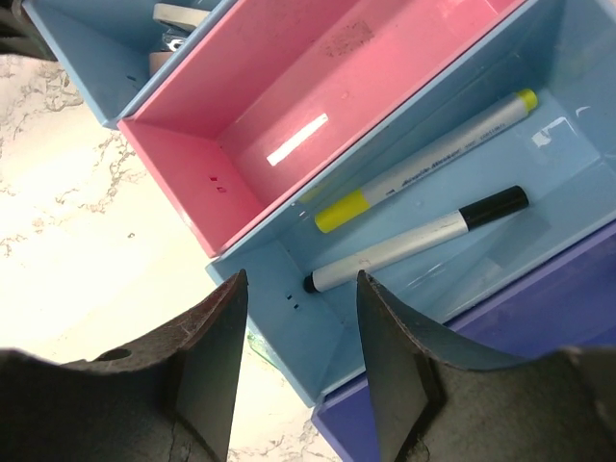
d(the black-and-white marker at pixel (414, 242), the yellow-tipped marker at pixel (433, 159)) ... 4.4 cm
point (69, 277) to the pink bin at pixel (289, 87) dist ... 21.7 cm
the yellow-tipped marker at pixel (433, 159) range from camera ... 19.5 cm
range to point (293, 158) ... 21.9 cm
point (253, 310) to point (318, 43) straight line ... 14.8 cm
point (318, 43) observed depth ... 20.7 cm
